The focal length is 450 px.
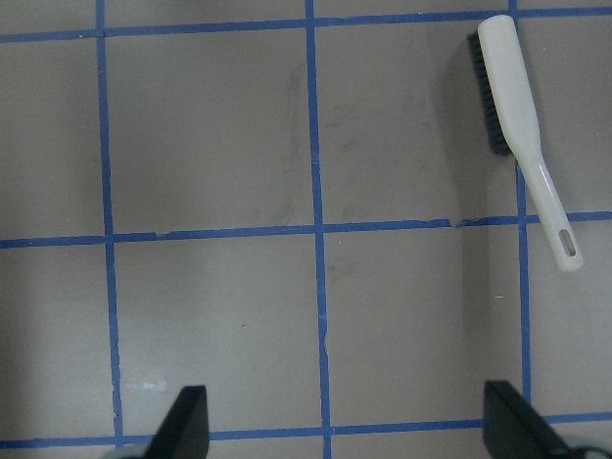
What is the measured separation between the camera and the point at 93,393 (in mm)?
533

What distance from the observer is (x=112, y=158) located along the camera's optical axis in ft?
1.719

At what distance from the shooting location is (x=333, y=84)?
20.52 inches

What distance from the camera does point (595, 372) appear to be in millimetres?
531

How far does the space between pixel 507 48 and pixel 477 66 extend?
4.9 centimetres

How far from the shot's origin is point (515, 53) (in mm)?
473

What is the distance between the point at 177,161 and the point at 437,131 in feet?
0.985

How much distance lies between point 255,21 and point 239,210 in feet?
0.713

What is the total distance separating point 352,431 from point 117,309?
12.15 inches

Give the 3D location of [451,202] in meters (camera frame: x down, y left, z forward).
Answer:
(-0.032, -0.169, 0.525)

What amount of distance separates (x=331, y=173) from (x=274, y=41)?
0.538ft

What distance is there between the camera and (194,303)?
53.0cm

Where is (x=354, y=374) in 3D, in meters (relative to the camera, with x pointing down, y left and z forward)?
(0.170, -0.057, 0.532)

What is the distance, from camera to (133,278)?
0.529 meters

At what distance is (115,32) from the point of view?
1.704ft

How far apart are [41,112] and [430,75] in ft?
1.468

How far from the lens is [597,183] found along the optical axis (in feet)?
1.719

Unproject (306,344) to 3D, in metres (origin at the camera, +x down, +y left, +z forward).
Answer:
(0.135, -0.001, 0.531)
